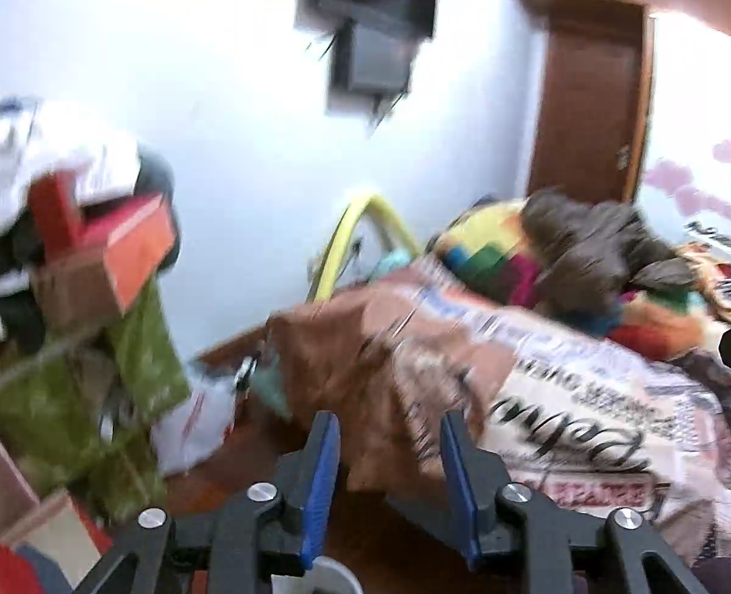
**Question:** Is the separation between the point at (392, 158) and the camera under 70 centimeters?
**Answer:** No

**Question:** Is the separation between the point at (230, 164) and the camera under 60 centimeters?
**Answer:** No

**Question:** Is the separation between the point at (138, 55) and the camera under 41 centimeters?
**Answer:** No

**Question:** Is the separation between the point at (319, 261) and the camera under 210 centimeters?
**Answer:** Yes

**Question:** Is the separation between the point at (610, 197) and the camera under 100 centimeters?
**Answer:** No

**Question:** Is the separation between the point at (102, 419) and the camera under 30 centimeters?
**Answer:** No

